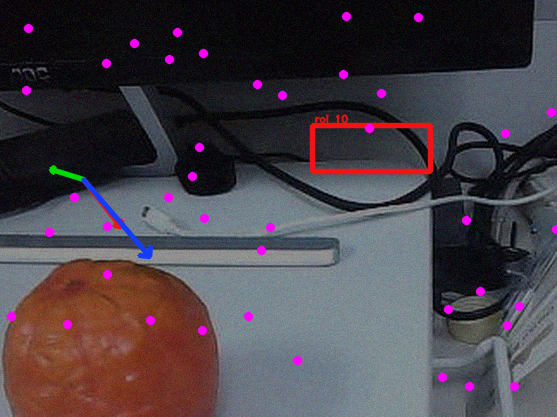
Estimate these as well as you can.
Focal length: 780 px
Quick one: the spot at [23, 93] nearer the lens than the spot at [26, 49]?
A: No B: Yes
A
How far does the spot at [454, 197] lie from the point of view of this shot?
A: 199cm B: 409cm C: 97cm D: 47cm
D
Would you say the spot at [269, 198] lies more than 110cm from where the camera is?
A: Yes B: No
B
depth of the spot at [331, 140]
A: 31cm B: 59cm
B
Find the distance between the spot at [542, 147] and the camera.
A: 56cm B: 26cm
A
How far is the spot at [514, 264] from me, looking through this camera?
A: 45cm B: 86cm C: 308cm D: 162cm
A
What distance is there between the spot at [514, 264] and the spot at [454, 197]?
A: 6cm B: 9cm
A
